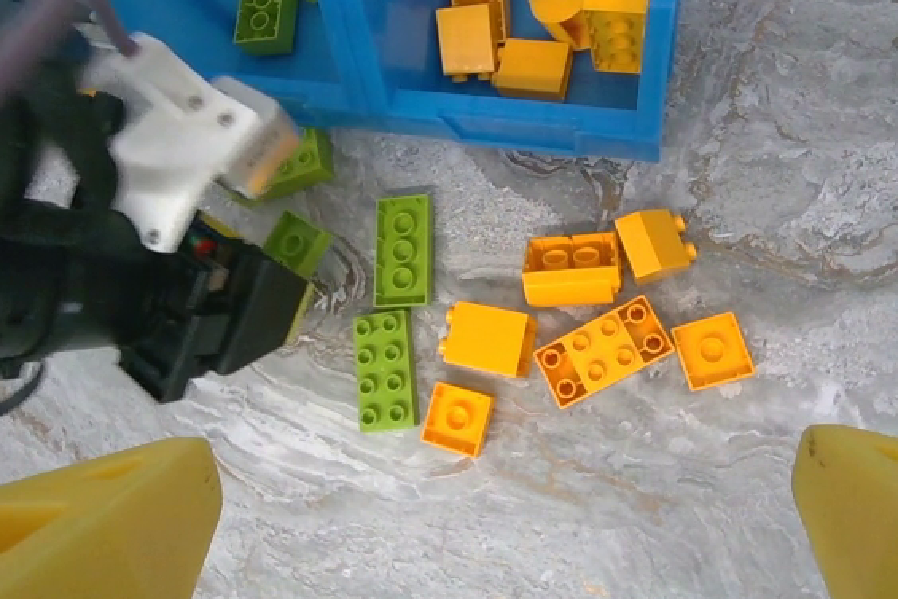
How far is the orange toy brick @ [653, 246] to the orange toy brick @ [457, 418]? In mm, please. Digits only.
135
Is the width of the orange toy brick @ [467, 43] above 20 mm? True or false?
true
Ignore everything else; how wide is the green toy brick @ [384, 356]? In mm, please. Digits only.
32
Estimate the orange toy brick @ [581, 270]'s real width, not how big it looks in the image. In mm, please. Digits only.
50
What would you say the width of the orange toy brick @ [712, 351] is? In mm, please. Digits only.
32
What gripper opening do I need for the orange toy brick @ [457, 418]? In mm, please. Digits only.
32
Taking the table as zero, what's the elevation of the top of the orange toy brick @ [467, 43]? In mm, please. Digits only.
36
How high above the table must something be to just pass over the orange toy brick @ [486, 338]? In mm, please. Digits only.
32
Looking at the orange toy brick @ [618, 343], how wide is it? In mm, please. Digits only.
31
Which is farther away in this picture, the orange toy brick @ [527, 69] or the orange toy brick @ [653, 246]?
orange toy brick @ [527, 69]
